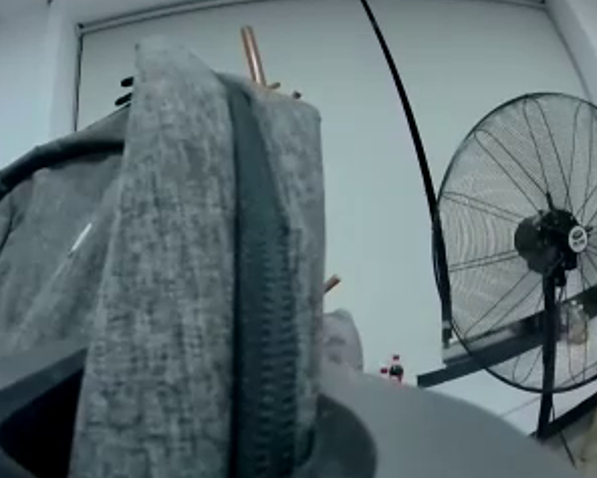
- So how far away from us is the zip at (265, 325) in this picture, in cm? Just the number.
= 7
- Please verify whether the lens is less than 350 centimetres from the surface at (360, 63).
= yep
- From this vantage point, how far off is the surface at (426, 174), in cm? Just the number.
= 151
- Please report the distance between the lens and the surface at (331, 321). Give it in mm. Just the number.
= 591
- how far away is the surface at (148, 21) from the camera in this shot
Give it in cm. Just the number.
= 132
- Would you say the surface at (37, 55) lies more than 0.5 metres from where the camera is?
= yep
